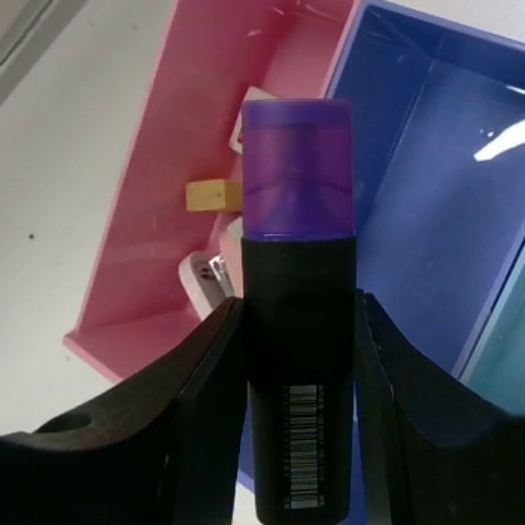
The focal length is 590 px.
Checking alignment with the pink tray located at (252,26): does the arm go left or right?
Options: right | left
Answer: left
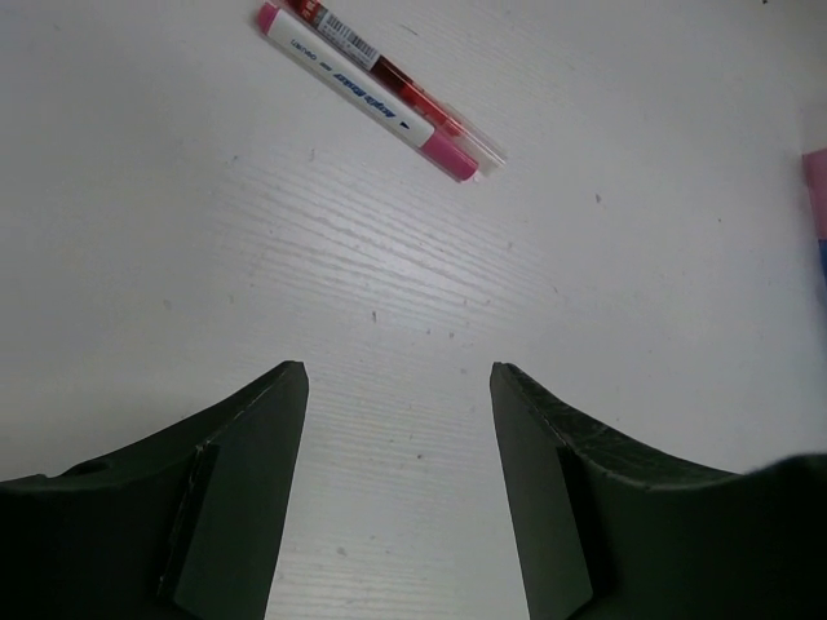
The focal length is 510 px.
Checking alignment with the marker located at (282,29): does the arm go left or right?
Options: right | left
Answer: left
